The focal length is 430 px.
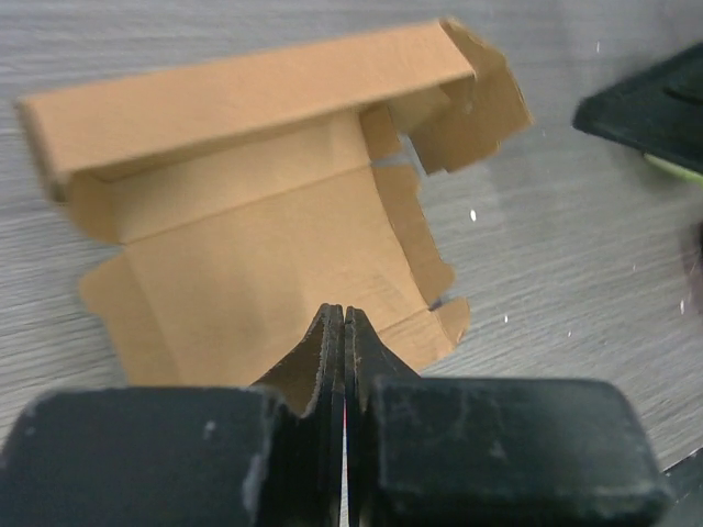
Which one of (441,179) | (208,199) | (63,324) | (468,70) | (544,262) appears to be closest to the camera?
(468,70)

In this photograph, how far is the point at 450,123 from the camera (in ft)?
0.60

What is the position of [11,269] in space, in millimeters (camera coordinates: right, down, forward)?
(-130, 1, 162)

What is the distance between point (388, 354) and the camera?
0.10 meters

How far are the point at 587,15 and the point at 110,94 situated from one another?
328mm

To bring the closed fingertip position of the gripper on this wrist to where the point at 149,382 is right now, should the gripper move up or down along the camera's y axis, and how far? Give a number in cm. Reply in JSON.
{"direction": "down", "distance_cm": 3.0}

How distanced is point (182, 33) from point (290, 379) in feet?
0.60

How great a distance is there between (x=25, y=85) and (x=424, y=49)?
0.16 metres

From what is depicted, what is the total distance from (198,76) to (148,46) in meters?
0.10

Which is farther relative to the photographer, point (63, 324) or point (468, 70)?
point (63, 324)

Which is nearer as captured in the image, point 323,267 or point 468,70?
point 468,70

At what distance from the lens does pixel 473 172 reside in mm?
249

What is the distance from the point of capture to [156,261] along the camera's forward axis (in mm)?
182

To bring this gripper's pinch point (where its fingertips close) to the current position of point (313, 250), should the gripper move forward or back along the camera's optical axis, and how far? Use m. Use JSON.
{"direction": "forward", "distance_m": 0.058}

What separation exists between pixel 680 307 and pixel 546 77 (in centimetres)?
18.9

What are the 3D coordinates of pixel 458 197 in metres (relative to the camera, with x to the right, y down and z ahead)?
(0.060, -0.039, 0.243)

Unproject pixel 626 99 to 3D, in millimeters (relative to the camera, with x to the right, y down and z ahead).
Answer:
(111, -68, 173)

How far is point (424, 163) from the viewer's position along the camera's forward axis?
0.709 feet

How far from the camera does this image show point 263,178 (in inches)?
7.97

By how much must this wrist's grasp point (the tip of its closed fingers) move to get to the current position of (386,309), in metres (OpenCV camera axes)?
(0.020, 0.004, 0.069)

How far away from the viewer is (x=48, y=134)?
9.7cm

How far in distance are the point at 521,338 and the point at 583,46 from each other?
210 millimetres

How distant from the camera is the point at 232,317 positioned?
190 mm

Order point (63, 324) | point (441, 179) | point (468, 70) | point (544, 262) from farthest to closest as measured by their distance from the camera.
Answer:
point (544, 262), point (441, 179), point (63, 324), point (468, 70)

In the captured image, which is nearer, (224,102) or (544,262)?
(224,102)

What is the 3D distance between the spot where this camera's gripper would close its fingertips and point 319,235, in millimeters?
70

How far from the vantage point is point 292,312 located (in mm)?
201
